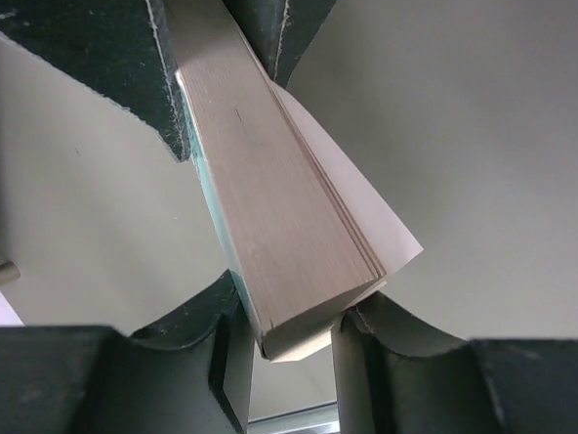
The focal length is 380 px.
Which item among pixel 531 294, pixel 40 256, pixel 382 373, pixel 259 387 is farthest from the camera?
pixel 40 256

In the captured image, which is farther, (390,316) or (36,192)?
(36,192)

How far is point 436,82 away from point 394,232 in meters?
0.14

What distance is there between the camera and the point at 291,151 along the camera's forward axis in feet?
0.25

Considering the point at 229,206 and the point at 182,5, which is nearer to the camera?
the point at 229,206

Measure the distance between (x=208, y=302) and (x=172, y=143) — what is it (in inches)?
1.75

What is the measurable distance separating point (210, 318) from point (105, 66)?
0.05 m

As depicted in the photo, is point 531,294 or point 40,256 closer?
point 531,294

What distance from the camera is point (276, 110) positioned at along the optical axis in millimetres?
81

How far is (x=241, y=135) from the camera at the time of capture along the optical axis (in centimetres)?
7.7

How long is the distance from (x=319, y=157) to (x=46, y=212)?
41.1cm

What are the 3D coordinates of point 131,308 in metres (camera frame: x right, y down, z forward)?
(-0.161, 0.093, 0.389)

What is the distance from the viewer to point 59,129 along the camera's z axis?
1.108 feet

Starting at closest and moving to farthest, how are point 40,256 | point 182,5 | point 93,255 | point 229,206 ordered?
point 229,206 → point 182,5 → point 93,255 → point 40,256

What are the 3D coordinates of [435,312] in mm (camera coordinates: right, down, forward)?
(90, 58, 233)

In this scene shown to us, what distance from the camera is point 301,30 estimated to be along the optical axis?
86 millimetres

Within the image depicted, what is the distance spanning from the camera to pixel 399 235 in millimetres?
77

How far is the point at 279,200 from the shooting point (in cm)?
7.1

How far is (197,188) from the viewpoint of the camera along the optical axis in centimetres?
28.6

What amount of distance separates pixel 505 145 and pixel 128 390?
197mm

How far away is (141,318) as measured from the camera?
0.39 meters

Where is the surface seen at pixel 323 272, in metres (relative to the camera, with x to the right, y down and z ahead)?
(0.006, 0.010, 0.067)

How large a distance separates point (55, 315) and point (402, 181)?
1.533ft
